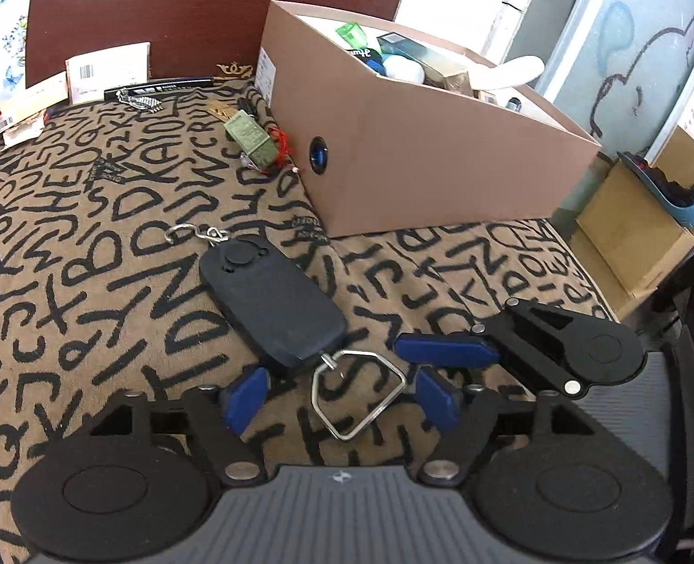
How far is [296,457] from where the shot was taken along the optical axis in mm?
128

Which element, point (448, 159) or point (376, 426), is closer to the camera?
point (376, 426)

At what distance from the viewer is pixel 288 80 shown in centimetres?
23.2

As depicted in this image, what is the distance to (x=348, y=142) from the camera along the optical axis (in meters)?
0.17

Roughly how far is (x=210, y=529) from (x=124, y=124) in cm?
34.1

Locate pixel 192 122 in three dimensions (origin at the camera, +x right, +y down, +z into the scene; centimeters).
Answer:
(-14.3, -15.0, 26.7)

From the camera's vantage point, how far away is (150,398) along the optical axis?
12.5cm

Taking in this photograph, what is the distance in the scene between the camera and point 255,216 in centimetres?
21.5

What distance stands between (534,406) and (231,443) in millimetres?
81

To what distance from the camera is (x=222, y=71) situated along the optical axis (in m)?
0.34

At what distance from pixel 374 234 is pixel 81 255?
0.20 meters

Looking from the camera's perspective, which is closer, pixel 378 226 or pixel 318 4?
pixel 378 226

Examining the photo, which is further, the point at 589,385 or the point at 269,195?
the point at 269,195

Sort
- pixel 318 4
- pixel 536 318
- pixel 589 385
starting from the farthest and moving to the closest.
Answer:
pixel 318 4 > pixel 536 318 > pixel 589 385

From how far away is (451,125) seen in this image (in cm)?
17.2

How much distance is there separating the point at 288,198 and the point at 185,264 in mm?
87

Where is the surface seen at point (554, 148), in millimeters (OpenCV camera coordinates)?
(173, -112, 226)

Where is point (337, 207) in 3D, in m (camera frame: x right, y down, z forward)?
(-0.006, -0.045, 0.200)

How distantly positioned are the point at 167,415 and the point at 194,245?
0.13 meters

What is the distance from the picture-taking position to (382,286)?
0.693 feet

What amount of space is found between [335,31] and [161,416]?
1.306ft

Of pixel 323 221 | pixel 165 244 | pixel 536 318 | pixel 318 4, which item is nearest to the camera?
pixel 536 318

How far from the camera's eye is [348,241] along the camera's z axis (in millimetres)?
228
